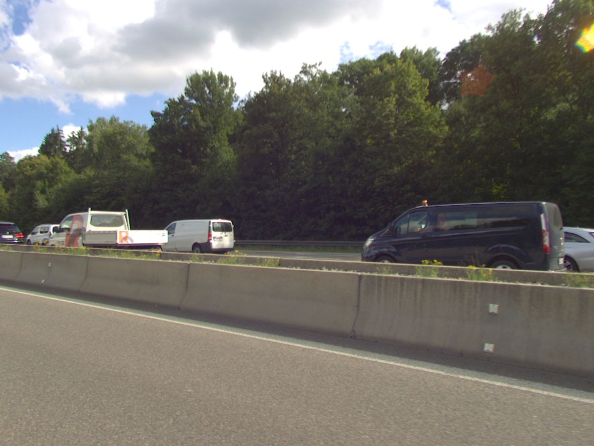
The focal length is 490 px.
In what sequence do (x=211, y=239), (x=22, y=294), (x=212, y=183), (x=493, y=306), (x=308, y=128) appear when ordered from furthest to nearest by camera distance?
1. (x=212, y=183)
2. (x=308, y=128)
3. (x=211, y=239)
4. (x=22, y=294)
5. (x=493, y=306)

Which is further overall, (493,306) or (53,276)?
(53,276)

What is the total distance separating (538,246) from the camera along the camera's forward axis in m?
11.2

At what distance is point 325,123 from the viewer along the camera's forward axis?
40716mm

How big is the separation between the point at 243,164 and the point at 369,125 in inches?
536

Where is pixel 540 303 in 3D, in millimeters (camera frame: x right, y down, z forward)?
(2524, 815, 5364)

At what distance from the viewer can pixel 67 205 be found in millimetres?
64145

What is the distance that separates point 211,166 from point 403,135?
900 inches

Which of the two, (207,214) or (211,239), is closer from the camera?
(211,239)

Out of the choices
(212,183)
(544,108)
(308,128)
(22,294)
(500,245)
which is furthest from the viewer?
(212,183)

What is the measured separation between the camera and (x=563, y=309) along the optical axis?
5240 mm

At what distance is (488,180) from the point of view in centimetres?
3585

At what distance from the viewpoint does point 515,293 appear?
5.51 meters

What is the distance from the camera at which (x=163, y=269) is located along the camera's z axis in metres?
9.17

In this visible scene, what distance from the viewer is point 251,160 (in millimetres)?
44323

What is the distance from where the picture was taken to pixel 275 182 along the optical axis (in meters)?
46.4

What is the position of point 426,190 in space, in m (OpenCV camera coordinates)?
(9.92, -2.44, 38.86)

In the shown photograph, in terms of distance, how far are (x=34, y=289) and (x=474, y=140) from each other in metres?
29.9

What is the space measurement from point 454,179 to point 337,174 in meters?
10.4

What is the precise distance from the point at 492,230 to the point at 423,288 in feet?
21.0

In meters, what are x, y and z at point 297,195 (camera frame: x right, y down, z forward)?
(-0.02, -2.27, 42.44)

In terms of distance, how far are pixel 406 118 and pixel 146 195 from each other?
2979cm

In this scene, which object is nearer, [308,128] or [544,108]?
[544,108]
